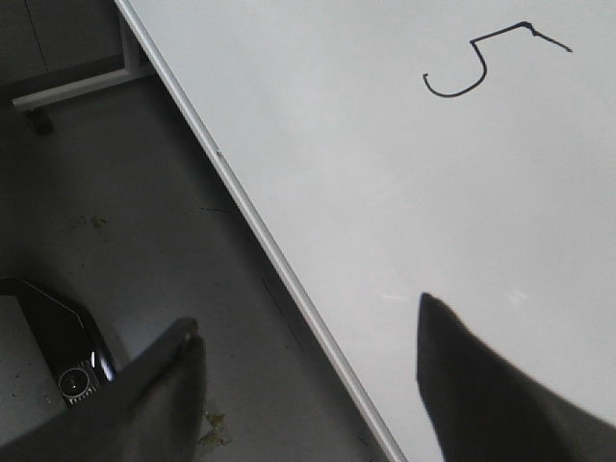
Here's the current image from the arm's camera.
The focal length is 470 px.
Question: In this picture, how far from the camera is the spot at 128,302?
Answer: Looks like 110.8 centimetres.

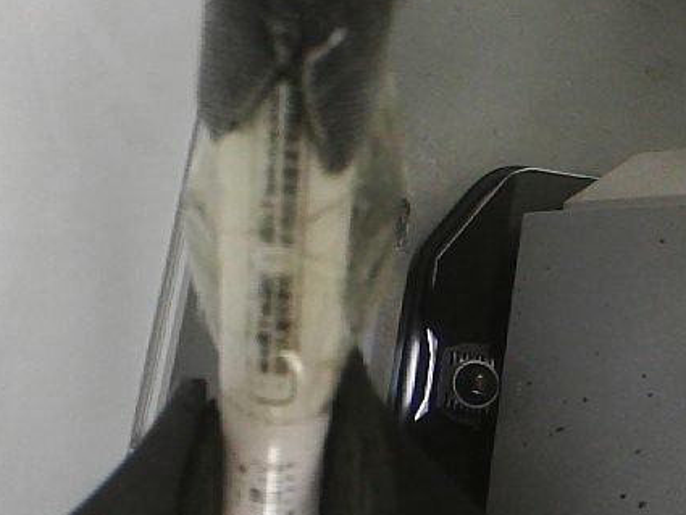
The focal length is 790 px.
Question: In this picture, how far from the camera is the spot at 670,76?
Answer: Looks like 112.3 centimetres.

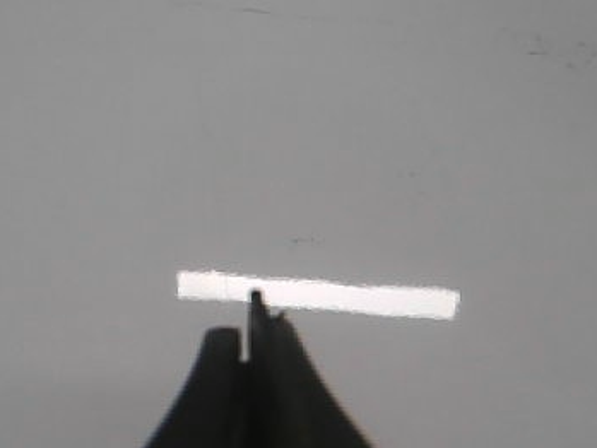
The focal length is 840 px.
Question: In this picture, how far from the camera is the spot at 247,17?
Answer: Looks like 35.8 centimetres.

